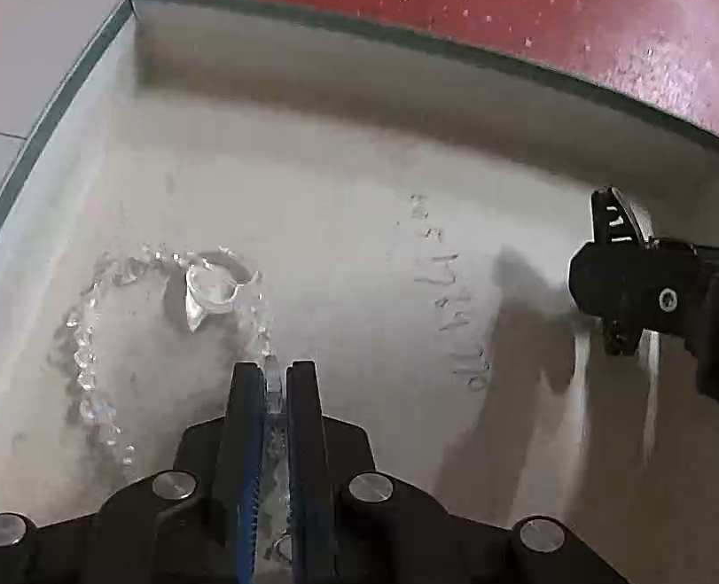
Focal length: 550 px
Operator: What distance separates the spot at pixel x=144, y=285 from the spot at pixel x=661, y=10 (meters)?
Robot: 0.277
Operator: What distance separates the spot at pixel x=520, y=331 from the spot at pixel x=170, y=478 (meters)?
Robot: 0.101
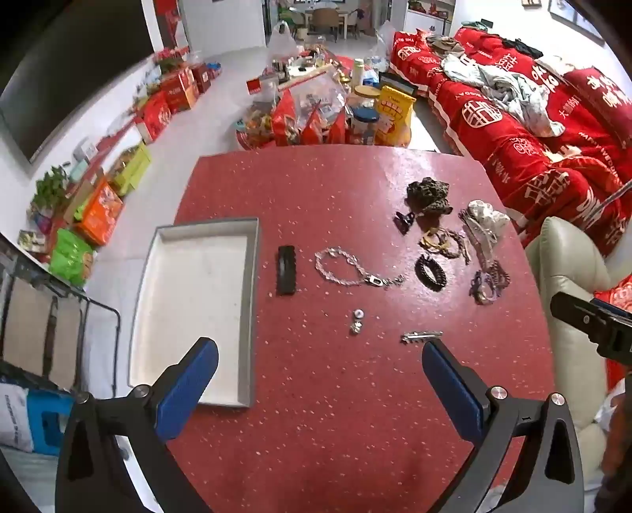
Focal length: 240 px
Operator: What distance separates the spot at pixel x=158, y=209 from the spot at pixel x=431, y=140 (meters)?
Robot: 1.865
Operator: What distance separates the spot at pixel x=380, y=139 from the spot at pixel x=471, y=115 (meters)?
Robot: 0.821
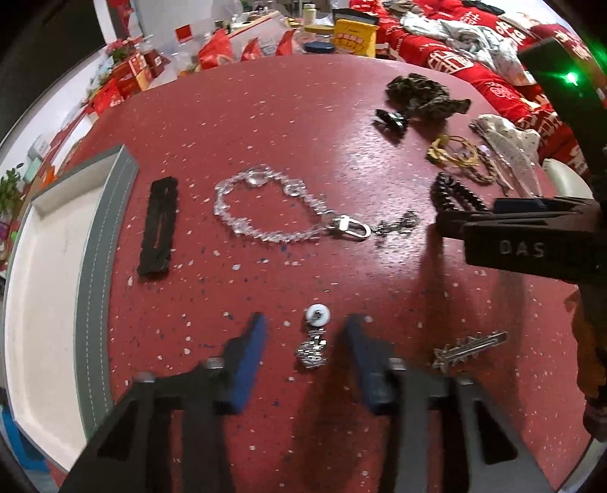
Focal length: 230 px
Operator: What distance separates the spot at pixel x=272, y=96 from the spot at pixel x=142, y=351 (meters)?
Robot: 0.275
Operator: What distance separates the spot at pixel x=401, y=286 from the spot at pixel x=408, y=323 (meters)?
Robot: 0.024
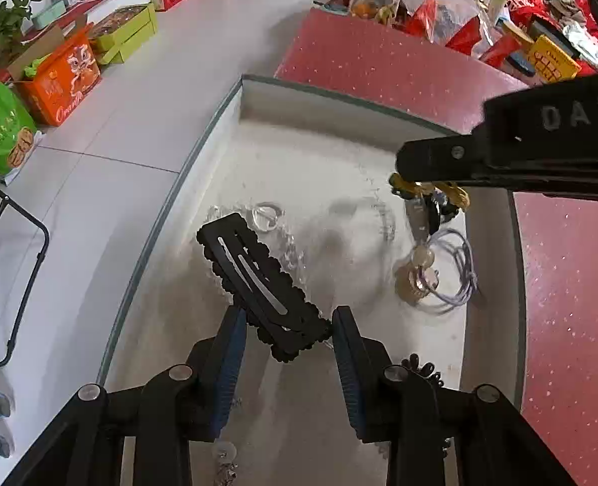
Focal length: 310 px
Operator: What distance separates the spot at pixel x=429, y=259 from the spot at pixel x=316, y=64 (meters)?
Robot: 0.217
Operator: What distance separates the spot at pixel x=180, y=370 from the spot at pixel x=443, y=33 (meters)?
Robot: 0.830
